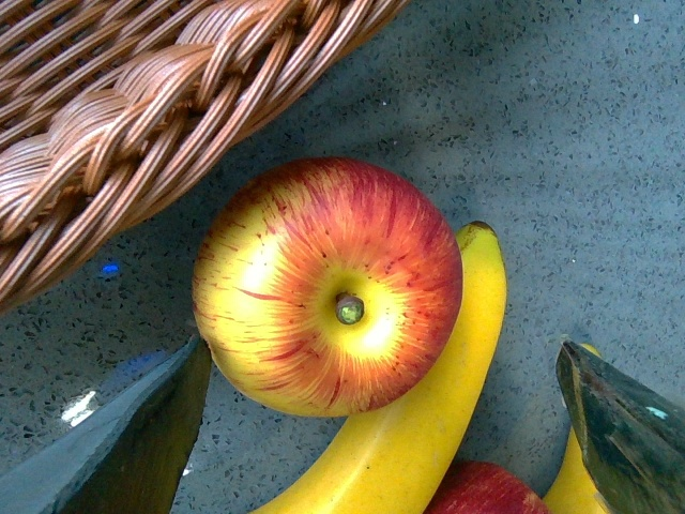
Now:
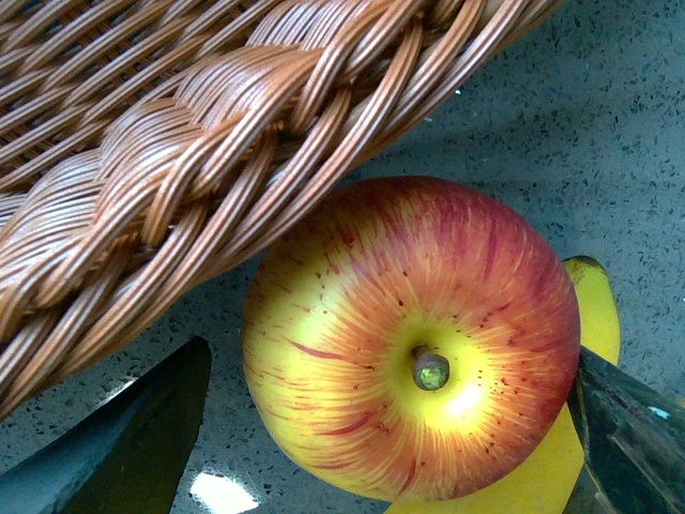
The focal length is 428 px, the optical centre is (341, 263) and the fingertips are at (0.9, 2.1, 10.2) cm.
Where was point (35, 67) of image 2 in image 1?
out of view
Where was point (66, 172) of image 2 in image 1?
[19, 152]
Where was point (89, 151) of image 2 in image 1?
[39, 135]
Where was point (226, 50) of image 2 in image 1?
[159, 48]
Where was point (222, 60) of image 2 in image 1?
[153, 57]
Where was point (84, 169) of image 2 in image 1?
[34, 149]
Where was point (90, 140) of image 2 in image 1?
[39, 126]
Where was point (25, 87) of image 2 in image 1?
out of view
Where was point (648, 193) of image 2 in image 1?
[536, 170]
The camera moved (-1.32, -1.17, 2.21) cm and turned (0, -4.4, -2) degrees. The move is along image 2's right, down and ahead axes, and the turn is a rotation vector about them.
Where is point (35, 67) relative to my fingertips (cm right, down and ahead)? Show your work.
In image 1: out of view, so can't triangulate
Estimated depth: about 10.0 cm
Right of the camera = (x - centre x) * depth / focal length = (35 - 341) * 10.0 / 428 = -7.1 cm
Down from the camera = (y - centre y) * depth / focal length = (67 - 263) * 10.0 / 428 = -4.6 cm
Offset = (right, down, depth) - fingertips = (-7.1, -4.6, 10.0) - (0.9, 2.1, 10.2) = (-8.0, -6.7, -0.2) cm
If I closed now, would that point be between the fingertips? no
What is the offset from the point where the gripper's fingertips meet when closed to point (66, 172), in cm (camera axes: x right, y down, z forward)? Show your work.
In image 1: (19, 152)
Lens distortion: small, but the point shifts too little to triangulate reliably
Estimated depth: about 9.4 cm
Right of the camera = (x - centre x) * depth / focal length = (66 - 341) * 9.4 / 428 = -6.0 cm
Down from the camera = (y - centre y) * depth / focal length = (172 - 263) * 9.4 / 428 = -2.0 cm
Offset = (right, down, depth) - fingertips = (-6.0, -2.0, 9.4) - (0.9, 2.1, 10.2) = (-6.9, -4.1, -0.8) cm
If I closed now, would that point be between the fingertips? no
